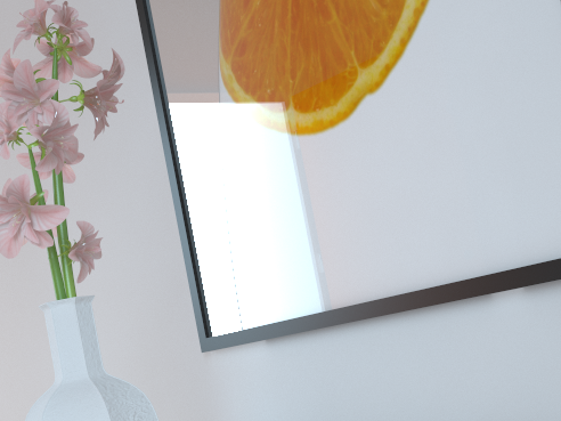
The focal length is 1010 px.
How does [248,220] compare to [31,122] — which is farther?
[248,220]

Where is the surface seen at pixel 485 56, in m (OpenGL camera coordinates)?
(0.22, 0.16, -1.08)

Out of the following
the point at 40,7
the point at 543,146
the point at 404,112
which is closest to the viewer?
the point at 543,146

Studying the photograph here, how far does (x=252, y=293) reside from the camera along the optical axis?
146cm

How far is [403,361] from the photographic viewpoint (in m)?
1.23

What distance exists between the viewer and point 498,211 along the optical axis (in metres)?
1.08

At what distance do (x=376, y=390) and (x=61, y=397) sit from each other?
17.0 inches

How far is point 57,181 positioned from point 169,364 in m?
0.67

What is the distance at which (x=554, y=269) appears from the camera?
40.1 inches

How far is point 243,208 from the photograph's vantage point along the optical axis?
1464 mm

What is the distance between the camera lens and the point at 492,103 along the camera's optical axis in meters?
1.08

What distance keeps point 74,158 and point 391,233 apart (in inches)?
15.4

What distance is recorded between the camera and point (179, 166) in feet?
5.23

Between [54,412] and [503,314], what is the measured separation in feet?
1.60

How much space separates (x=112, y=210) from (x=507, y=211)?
92 cm

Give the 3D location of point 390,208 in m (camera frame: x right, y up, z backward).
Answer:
(0.13, 0.00, -1.22)

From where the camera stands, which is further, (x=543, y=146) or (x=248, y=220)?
(x=248, y=220)

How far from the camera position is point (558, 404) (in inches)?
41.2

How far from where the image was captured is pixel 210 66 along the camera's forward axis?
1.50m

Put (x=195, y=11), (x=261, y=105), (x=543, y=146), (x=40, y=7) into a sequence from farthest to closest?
(x=195, y=11)
(x=261, y=105)
(x=40, y=7)
(x=543, y=146)

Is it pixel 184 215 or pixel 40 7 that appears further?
pixel 184 215

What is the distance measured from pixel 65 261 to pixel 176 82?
57cm

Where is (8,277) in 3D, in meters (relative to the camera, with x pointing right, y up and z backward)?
(-0.60, -0.15, -2.23)
